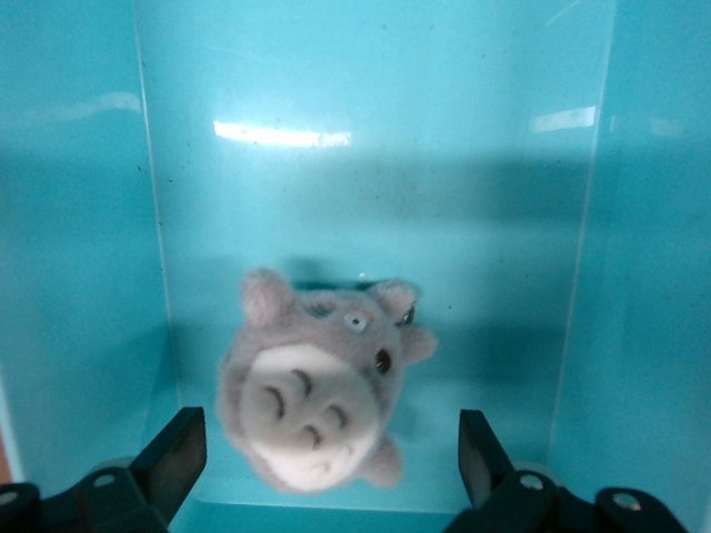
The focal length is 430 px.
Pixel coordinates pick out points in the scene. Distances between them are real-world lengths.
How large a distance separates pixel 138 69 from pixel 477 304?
0.673ft

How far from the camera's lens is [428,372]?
0.24 m

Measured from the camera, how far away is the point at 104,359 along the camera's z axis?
0.19 m

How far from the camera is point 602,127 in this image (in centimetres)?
20.2

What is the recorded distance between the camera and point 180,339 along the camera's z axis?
9.51 inches

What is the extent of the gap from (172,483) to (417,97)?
18.4 cm

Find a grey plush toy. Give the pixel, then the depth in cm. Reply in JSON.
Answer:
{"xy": [317, 383], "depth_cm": 16.8}

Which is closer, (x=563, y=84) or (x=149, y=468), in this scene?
(x=149, y=468)

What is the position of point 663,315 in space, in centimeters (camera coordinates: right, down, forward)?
(11.8, 1.7, 16.5)

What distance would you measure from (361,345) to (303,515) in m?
0.15

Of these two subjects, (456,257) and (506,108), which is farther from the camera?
(456,257)

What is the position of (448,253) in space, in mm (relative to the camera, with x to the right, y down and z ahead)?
(46, -9, 223)

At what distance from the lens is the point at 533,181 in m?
0.21

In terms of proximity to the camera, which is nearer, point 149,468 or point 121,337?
point 149,468

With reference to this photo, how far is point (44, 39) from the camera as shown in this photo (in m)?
0.15

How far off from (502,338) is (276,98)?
0.559 ft

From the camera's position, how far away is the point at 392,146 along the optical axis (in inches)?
8.26

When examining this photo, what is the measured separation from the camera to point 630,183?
0.607ft
